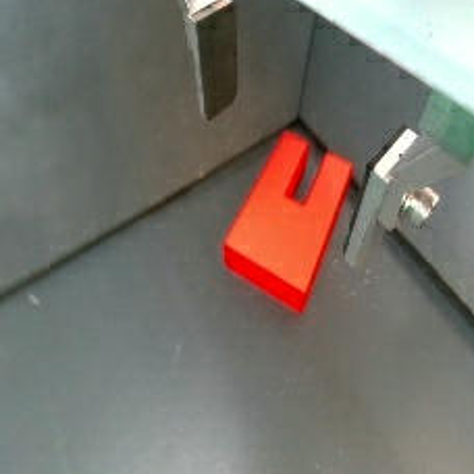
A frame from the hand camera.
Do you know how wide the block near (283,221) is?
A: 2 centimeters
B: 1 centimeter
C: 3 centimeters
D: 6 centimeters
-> D: 6 centimeters
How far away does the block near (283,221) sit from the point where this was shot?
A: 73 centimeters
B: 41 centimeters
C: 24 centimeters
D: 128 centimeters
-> C: 24 centimeters
